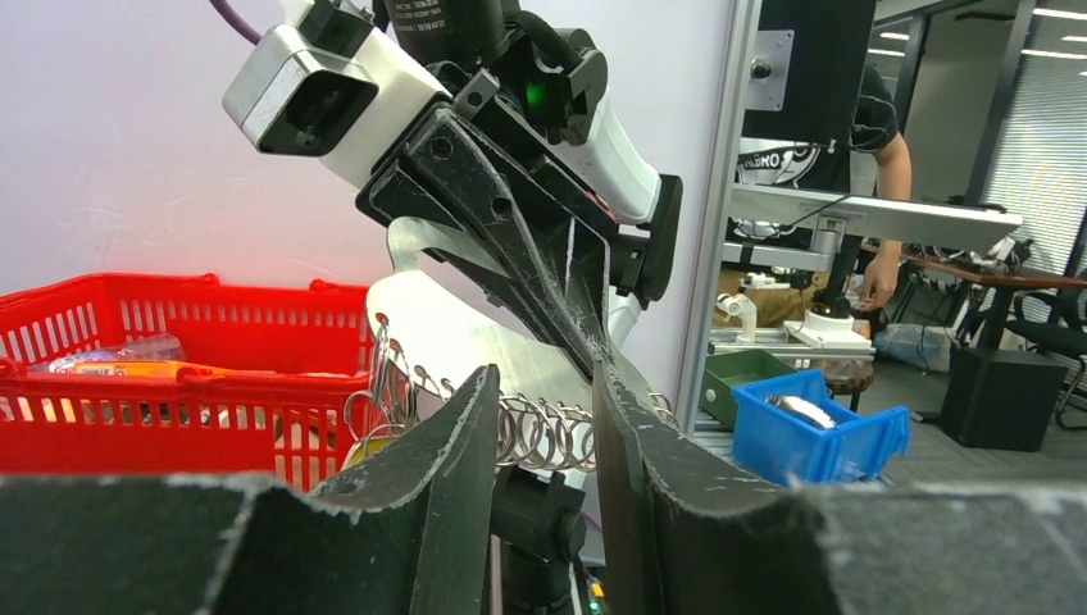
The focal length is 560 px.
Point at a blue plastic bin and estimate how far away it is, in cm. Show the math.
Location: (790, 451)
Edges: (735, 431), (907, 420)
Apparent size = sqrt((907 - 735)^2 + (431 - 420)^2) = 172 px
Real size ≈ 25.0 cm
Distance from the camera = focal length * real size / apparent size = 560 * 25.0 / 172 = 81.4 cm
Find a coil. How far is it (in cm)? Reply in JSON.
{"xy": [545, 428], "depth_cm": 19.4}
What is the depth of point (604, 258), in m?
0.257
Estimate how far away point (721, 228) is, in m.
0.778
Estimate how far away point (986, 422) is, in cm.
269.6
